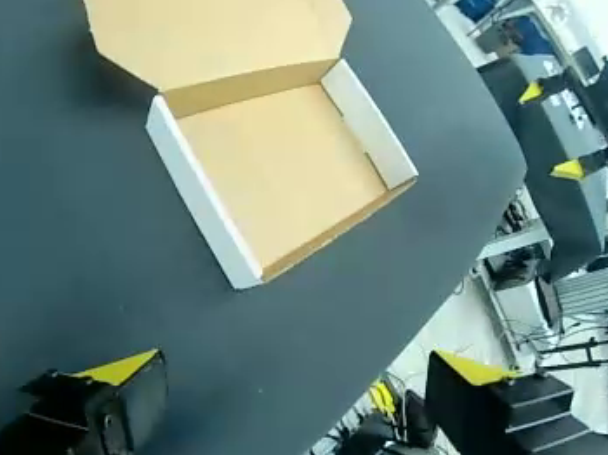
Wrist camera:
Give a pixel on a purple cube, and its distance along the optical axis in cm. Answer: Not visible.
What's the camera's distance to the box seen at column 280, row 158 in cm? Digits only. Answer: 30.4
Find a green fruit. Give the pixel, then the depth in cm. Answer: No green fruit in view.
